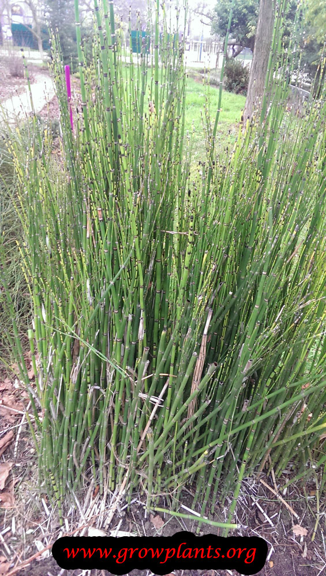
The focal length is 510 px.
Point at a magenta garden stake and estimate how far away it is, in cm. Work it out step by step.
Pixel: (68, 91)
Edges: (67, 65), (72, 129)
Apparent size = sqrt((72 - 67)^2 + (129 - 65)^2) = 64 px
True size: about 27.0 cm
Depth = focal length * true size / apparent size = 510 * 27.0 / 64 = 215.2 cm
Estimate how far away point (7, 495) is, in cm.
216.8
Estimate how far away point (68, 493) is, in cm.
211.0
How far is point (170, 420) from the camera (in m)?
1.955
